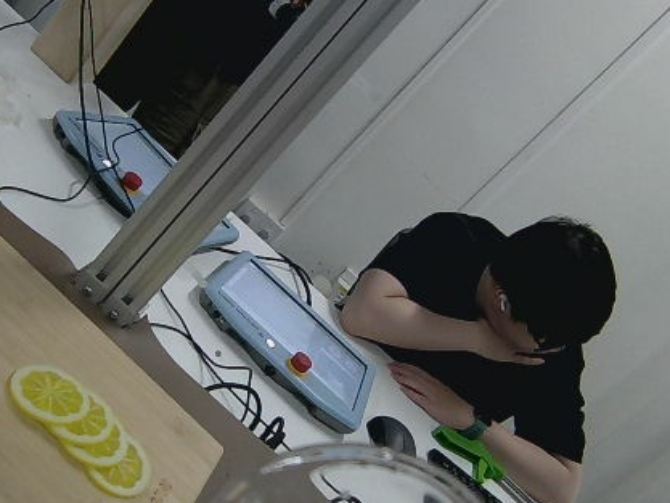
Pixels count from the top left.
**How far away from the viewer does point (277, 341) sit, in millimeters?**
1064 mm

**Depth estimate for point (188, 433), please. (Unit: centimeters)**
61.7 cm

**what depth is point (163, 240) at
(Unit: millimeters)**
643 mm

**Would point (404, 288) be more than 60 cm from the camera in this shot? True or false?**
True

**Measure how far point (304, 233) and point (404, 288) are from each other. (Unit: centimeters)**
131.3 cm

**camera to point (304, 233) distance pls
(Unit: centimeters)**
266.5 cm

